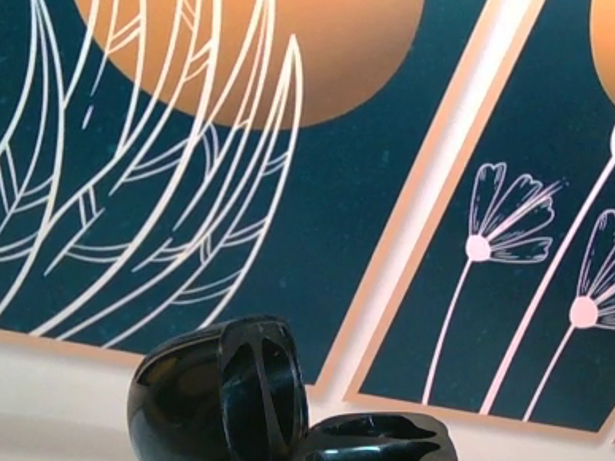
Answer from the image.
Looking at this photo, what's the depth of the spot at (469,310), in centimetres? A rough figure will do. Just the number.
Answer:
56
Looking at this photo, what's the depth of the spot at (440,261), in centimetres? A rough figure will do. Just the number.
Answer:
53
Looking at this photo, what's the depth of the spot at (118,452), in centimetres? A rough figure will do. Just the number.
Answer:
53
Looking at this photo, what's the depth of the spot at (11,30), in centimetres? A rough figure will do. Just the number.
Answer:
40
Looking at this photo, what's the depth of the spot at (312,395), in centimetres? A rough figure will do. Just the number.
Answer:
56
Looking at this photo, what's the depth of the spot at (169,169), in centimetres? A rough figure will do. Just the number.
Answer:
45
